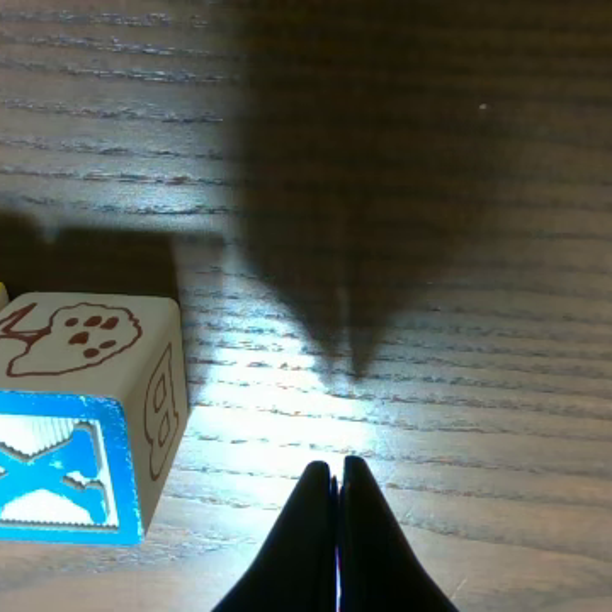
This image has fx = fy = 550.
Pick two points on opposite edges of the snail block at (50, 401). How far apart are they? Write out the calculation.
Actual size ≈ 4.1 cm
Endpoints: (44, 540), (55, 294)
Apparent size = √((55 − 44)² + (540 − 294)²) = 246 px
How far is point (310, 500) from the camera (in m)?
0.076
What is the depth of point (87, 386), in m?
0.077
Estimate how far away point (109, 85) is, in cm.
8.4
